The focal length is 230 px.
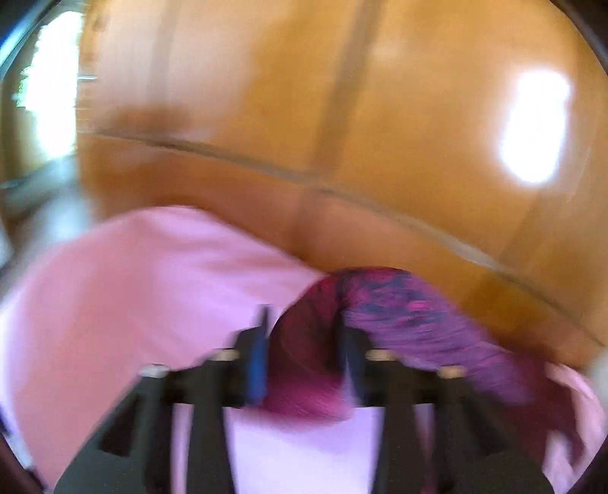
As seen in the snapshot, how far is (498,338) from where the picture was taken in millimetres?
435

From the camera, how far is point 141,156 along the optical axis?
18.56 inches

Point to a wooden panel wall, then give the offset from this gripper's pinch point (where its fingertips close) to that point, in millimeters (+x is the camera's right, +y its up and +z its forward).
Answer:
[341,114], offset (54, 253, 190)

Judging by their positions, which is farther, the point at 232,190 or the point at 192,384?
the point at 232,190

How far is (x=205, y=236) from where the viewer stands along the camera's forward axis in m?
0.43

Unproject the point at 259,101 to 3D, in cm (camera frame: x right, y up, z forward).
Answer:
(-8.2, 26.2, 34.1)

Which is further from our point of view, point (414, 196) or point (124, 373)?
point (414, 196)

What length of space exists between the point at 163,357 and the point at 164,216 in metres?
0.32

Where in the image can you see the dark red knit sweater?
[398, 322]

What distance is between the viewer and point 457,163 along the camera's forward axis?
0.30 m

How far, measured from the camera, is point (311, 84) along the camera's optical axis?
0.30 meters

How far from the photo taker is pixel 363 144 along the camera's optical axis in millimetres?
340

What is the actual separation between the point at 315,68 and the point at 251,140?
0.18 meters

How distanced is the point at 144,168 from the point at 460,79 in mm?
722

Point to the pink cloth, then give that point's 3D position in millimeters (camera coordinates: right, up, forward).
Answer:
(152, 273), at (-257, -34, 332)

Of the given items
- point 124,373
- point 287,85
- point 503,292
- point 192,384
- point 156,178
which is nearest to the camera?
point 192,384

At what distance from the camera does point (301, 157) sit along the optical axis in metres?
0.39

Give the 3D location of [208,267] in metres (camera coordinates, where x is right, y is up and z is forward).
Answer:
(-0.167, -0.025, 0.376)

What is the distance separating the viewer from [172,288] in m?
0.33

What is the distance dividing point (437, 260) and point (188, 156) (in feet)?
1.83
